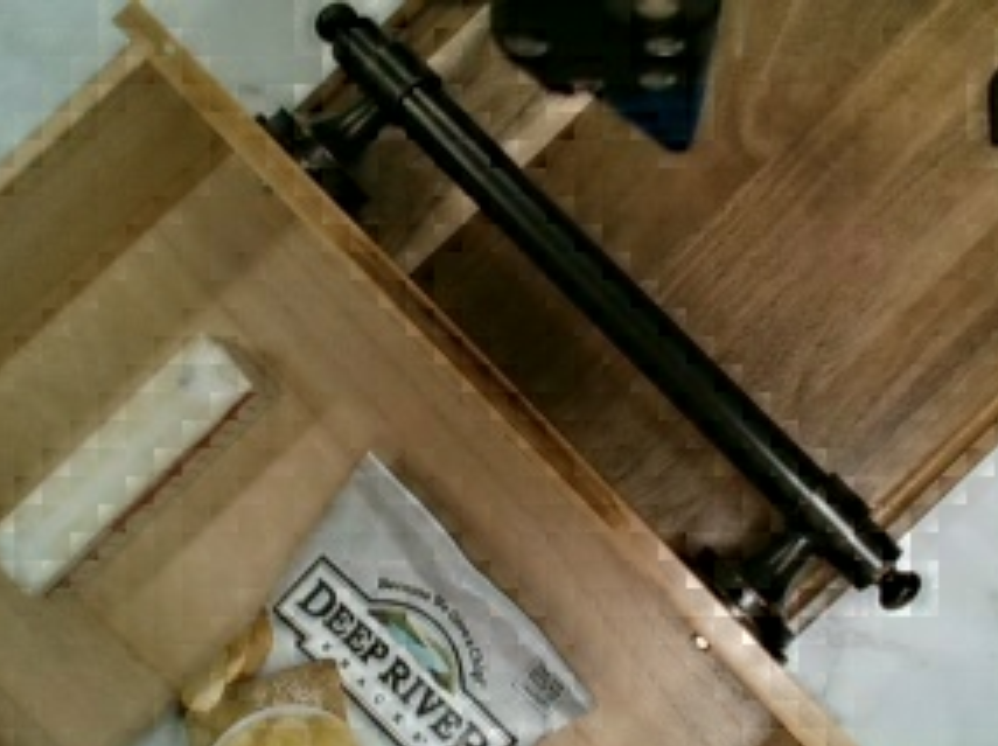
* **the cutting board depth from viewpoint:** 450 millimeters.
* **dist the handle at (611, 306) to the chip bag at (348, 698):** 171 millimeters.
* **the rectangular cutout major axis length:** 115 millimeters.
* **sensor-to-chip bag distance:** 393 millimeters.
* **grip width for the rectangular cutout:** 30 millimeters.
